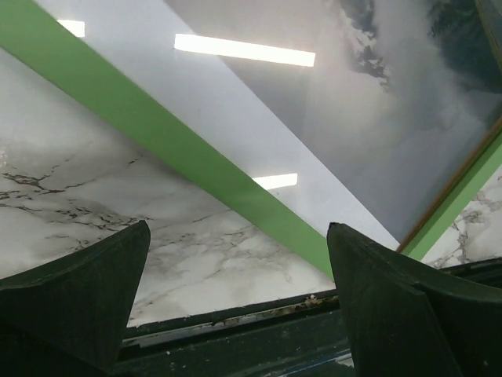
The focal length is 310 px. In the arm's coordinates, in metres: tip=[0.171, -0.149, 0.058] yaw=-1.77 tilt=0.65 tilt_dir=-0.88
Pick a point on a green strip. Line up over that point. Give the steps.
Green strip: at (32, 35)
Where the gripper would land: (211, 198)
Error right in the image ≈ -0.072 m
Error up in the image ≈ 0.087 m
Image right, in the arm's axes = (cos(yaw), sin(yaw)) = (cos(-1.77), sin(-1.77)) = (-0.198, -0.980)
Image up, in the arm's axes = (-sin(yaw), cos(yaw)) = (0.980, -0.198)
Move = error right * image right + error up * image up = -0.072 * (-0.198, -0.980) + 0.087 * (0.980, -0.198) = (0.100, 0.053) m
Target = tip + move = (0.171, -0.149) + (0.100, 0.053) = (0.271, -0.096) m
Distance to move = sqrt(0.100^2 + 0.053^2) = 0.113 m
Lined up already (within 0.02 m)? 0.113 >= 0.02, so no
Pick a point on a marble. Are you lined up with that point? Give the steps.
Marble: at (77, 181)
Where the gripper would land: (211, 198)
Error right in the image ≈ -0.068 m
Error up in the image ≈ 0.021 m
Image right, in the arm's axes = (cos(yaw), sin(yaw)) = (cos(-1.77), sin(-1.77)) = (-0.198, -0.980)
Image up, in the arm's axes = (-sin(yaw), cos(yaw)) = (0.980, -0.198)
Move = error right * image right + error up * image up = -0.068 * (-0.198, -0.980) + 0.021 * (0.980, -0.198) = (0.034, 0.062) m
Target = tip + move = (0.171, -0.149) + (0.034, 0.062) = (0.205, -0.087) m
Distance to move = sqrt(0.034^2 + 0.062^2) = 0.071 m
Lined up (within 0.02 m)? 0.071 >= 0.02, so no
